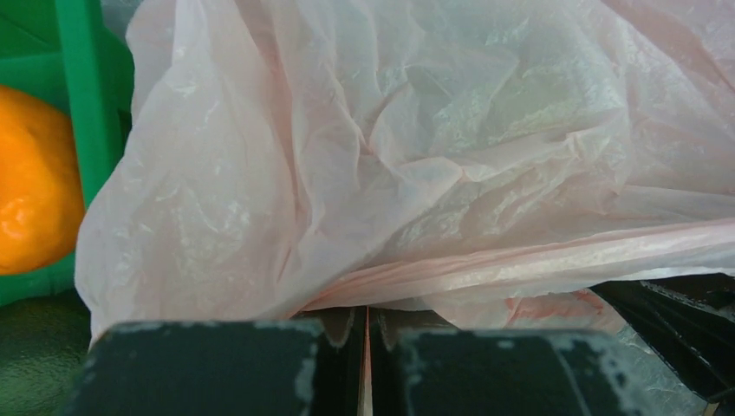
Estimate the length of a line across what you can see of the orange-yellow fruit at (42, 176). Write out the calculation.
Physical span ≈ 7.0 cm
Edges: (42, 101), (42, 266)
Span in pixels = 266 - 101 = 165 px
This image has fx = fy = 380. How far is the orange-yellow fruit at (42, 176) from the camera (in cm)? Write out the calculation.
Distance = focal length · physical span / span in pixels = 380 · 7.0 / 165 = 16.1 cm
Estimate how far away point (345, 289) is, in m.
0.098
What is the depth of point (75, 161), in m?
0.158
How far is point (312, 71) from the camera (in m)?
0.139
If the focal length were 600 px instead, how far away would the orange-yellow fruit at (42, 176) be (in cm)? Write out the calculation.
Distance = focal length · physical span / span in pixels = 600 · 7.0 / 165 = 25.5 cm
